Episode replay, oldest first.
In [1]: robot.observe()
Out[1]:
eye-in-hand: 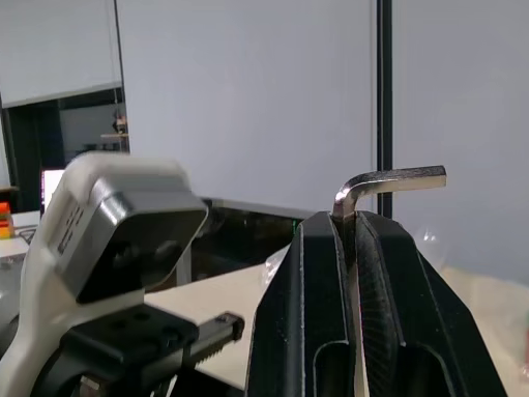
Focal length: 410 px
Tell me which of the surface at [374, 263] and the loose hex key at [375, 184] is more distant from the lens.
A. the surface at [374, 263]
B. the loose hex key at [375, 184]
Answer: B.
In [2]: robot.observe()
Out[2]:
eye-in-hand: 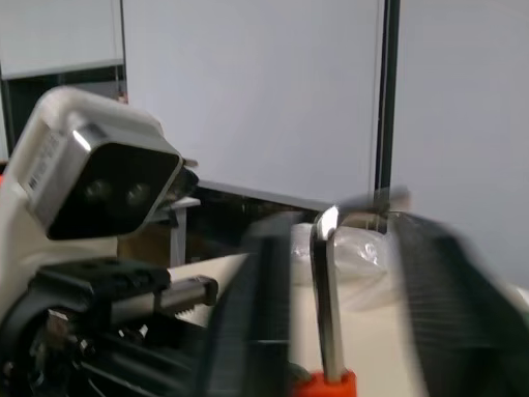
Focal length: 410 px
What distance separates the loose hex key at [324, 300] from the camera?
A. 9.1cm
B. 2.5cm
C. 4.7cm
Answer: A.
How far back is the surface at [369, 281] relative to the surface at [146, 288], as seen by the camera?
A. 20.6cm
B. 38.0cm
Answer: B.
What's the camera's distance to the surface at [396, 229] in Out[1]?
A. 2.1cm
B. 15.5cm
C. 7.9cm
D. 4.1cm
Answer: C.
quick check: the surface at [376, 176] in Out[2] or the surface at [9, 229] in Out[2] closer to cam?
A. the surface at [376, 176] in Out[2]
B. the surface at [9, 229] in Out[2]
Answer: B.
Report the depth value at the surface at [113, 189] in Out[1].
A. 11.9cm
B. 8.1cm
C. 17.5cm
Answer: A.
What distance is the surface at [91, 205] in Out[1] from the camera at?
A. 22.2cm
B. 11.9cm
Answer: B.
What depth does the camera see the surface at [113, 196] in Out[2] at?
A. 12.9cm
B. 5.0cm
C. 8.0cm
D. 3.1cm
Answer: A.
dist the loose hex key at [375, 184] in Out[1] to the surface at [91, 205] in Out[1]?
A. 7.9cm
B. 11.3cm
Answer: A.
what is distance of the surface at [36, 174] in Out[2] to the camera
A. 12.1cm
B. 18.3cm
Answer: A.
